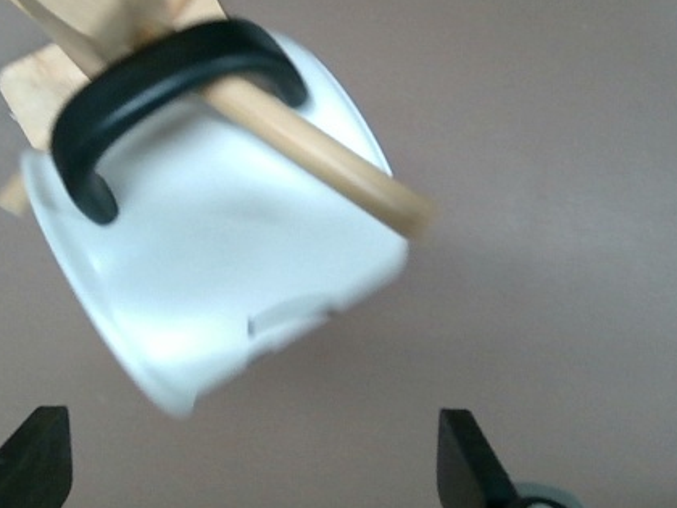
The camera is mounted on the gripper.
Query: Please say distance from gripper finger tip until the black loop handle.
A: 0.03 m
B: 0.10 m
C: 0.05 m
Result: B
